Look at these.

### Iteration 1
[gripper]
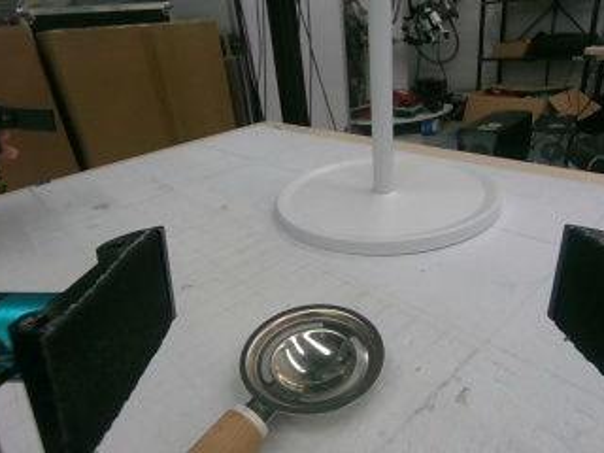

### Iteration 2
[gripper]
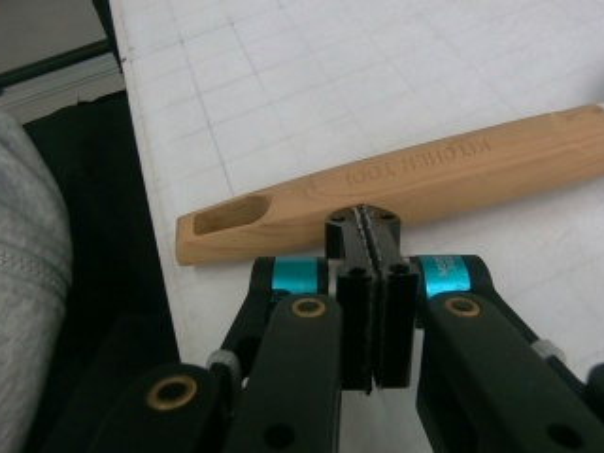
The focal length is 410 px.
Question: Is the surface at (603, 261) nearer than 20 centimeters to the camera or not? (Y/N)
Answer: Y

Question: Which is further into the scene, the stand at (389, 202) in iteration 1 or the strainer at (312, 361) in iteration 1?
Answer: the stand

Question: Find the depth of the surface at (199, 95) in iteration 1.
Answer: 205.4 centimeters

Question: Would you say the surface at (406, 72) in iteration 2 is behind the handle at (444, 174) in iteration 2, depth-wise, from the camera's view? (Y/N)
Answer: Y

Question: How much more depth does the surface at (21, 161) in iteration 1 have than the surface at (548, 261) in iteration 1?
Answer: 147.1 centimeters

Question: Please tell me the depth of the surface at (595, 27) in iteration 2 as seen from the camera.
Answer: 14.4 centimeters

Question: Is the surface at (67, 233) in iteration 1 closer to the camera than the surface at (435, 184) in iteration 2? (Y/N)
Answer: N

